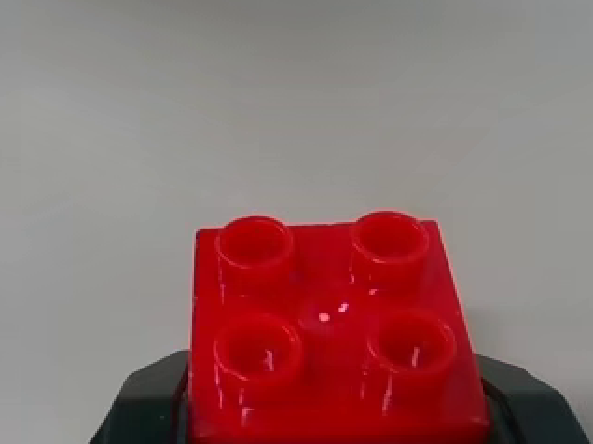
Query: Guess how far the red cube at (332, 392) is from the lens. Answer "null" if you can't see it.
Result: 7.3 cm
